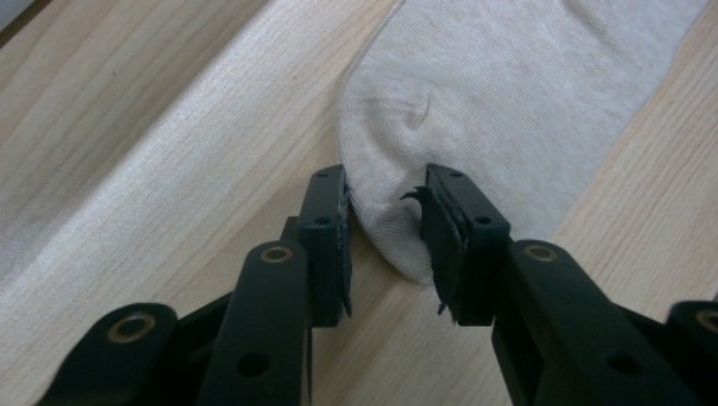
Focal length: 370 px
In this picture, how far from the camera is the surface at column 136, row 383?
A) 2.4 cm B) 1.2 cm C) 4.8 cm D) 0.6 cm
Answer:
C
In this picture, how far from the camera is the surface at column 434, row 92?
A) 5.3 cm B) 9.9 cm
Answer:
B
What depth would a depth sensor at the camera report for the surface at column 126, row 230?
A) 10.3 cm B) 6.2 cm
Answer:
A
